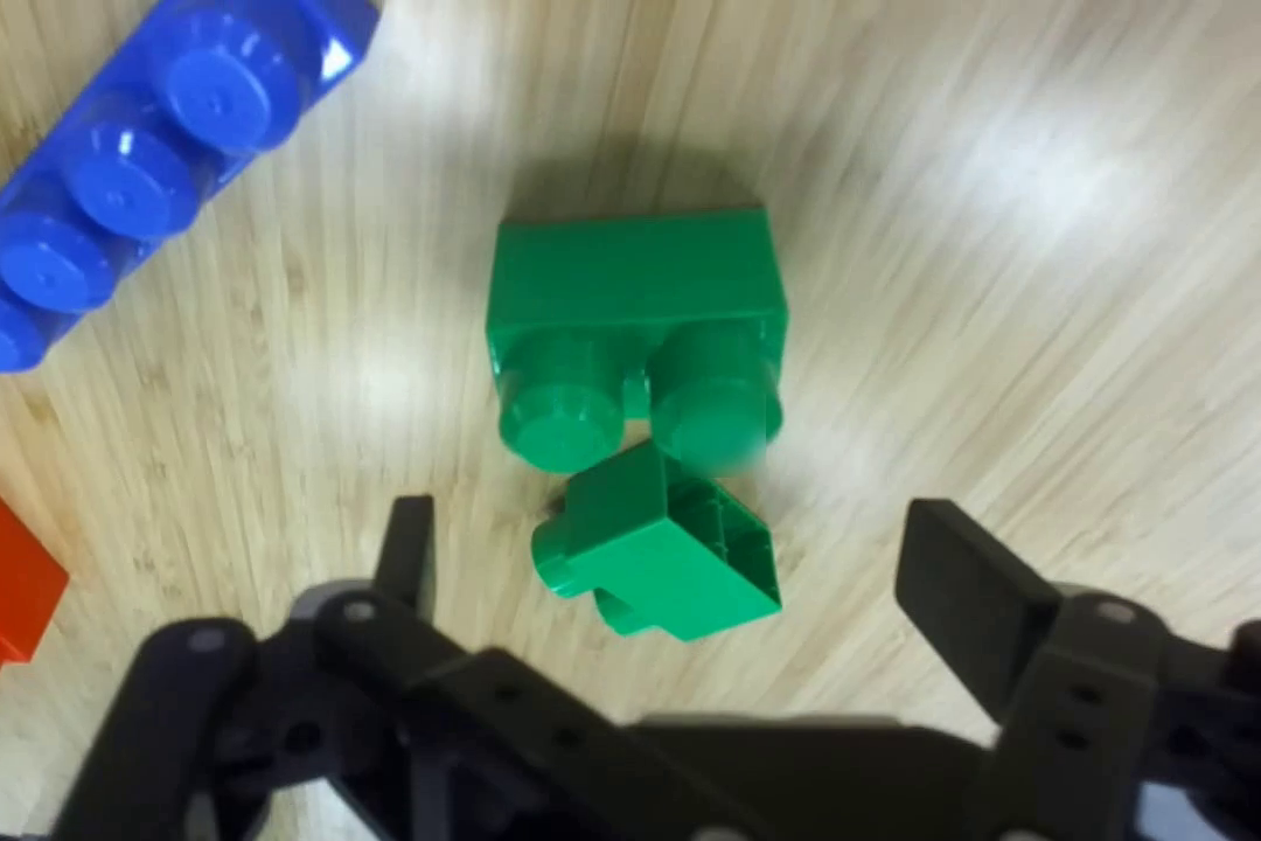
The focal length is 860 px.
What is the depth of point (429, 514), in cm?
14.3
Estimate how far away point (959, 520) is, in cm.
14.5
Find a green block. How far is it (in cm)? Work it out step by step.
Position in the image: (635, 301)
Opposite edges: (490, 356), (784, 338)
Span in the image = √((784 − 490)² + (356 − 338)²) = 295 px
Physical span ≈ 6.1 cm
Distance = focal length × physical span ÷ span in the image = 860 × 6.1 ÷ 295 = 17.8 cm
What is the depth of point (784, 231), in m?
0.203
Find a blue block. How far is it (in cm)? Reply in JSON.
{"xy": [204, 89], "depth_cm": 15.0}
